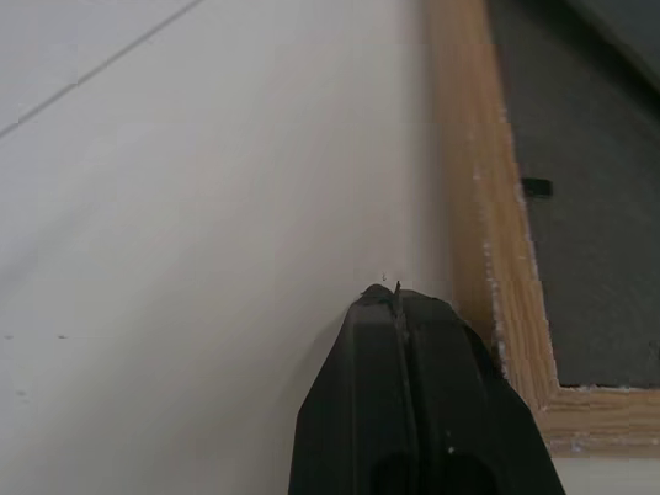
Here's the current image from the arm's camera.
Is it the case that pixel x=366, y=324 is closer to the camera than pixel x=187, y=355? (Y/N)
Y
How far into the scene is pixel x=558, y=363, counting from the camera, in cm?
approximately 8.7 cm
How far away from the viewer does pixel x=344, y=251 sit, in cm?
approximately 11.0 cm
How far back from the lens is pixel x=445, y=266, in cm?
approximately 10.3 cm
What is the distance between the camera and pixel x=478, y=85, in cm?
approximately 11.1 cm
What is the Euclidean distance between pixel x=445, y=266 and pixel x=187, y=355, in cm?
approximately 5.6 cm
